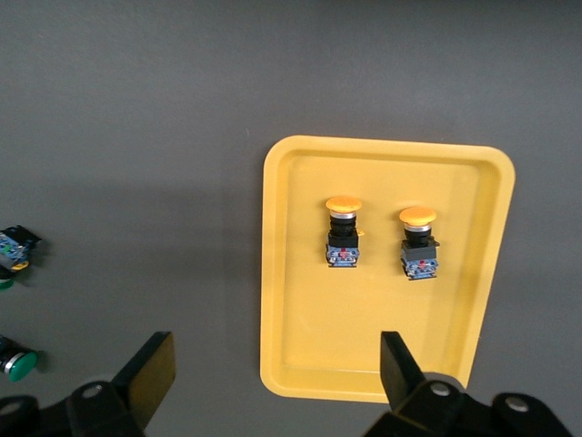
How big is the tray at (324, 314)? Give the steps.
True size: about 26.5 cm
Edge pixels: (262, 264), (492, 277)
Size in the image = sqrt((492 - 262)^2 + (277 - 264)^2) = 230 px
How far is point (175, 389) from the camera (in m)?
0.503
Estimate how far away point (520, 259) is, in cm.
42.5
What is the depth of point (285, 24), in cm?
36.1
